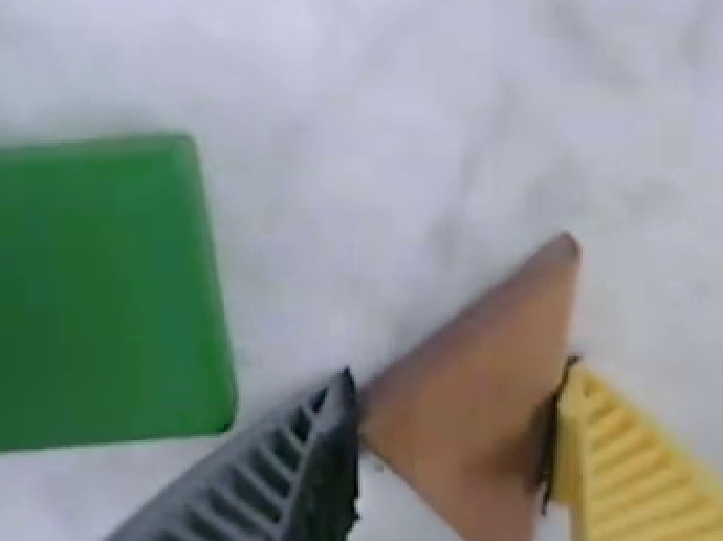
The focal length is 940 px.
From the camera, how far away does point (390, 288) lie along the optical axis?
4.58 inches

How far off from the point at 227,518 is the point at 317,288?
3.0 cm

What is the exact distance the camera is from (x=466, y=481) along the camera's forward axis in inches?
4.63

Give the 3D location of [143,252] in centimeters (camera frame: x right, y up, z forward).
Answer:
(-2.4, 0.2, 10.8)

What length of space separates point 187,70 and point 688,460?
0.232ft

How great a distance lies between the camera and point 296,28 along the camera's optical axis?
0.105 m

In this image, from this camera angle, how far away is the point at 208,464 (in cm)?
10.7

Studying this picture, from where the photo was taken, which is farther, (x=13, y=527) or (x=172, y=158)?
(x=13, y=527)

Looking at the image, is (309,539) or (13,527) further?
(13,527)

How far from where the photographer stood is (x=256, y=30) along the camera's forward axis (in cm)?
10.5

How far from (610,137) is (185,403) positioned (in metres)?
0.060

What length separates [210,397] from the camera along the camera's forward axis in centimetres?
11.6

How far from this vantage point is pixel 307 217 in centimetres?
11.3

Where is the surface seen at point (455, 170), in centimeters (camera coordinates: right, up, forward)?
(1.1, 1.2, 11.0)

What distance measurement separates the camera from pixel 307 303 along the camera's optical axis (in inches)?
4.62

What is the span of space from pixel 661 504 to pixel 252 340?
0.052 metres

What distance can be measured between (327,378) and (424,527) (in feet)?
0.085

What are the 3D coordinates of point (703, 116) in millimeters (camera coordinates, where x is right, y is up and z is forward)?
(39, 18, 107)

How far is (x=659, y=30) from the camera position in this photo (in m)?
0.103

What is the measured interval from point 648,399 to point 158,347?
0.062 metres
